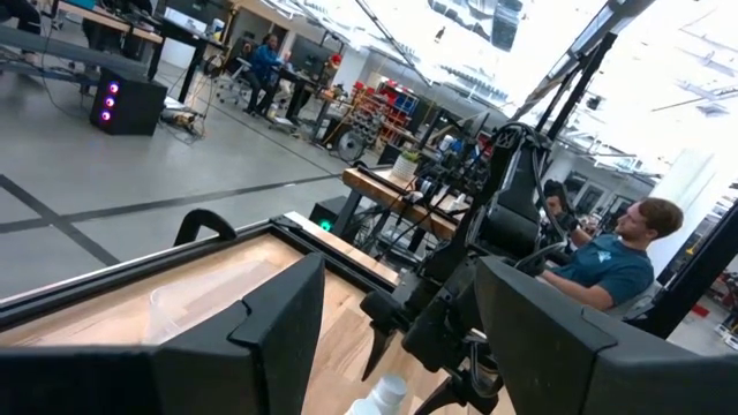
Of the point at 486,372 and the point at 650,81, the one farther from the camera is the point at 650,81.
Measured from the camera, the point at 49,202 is 2.07 meters away.
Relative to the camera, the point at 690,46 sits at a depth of 3.69 meters.
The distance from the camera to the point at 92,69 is 3.55 meters.
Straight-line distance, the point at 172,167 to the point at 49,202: 1.20 meters.
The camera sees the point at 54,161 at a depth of 2.46 meters.
